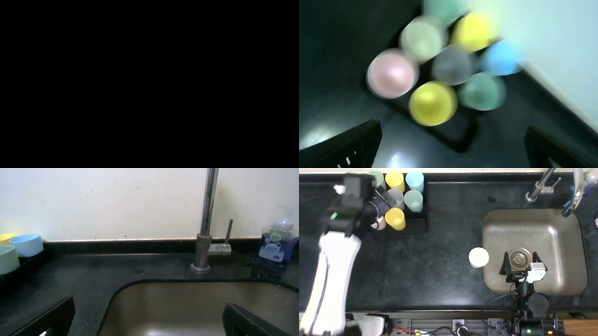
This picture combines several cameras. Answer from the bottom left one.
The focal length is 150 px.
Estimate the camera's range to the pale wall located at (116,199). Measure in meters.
0.446 m.

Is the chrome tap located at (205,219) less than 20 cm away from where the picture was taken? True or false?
False.

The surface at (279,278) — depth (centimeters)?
36.4 cm.

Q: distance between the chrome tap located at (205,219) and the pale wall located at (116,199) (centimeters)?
25.3 cm.

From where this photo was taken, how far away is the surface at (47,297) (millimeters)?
345 mm.

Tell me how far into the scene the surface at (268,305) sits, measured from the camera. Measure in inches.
14.7 in.

